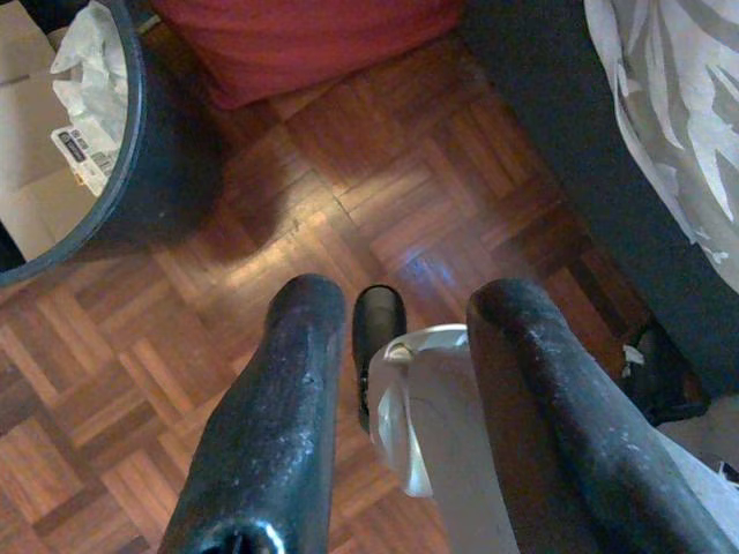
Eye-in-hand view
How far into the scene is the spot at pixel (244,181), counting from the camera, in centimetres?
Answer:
63.6 cm
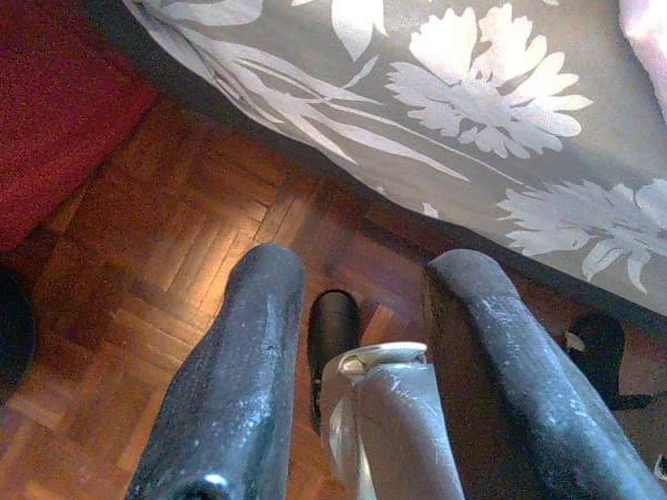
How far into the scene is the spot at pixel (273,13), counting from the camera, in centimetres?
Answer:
25.9 cm
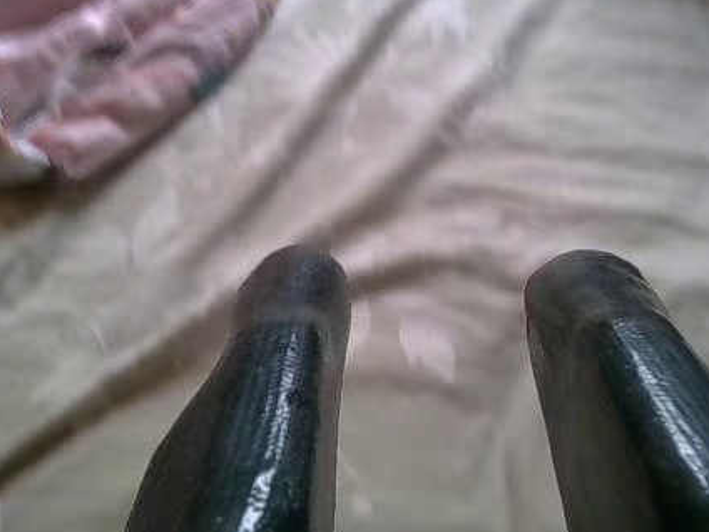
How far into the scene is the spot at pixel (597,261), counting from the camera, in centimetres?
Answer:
9.1 cm
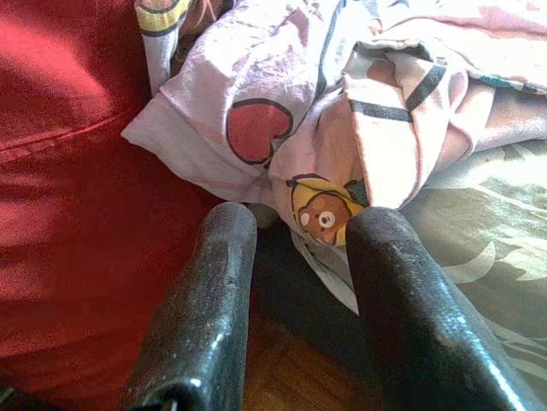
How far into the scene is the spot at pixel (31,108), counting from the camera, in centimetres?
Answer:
22.8 cm
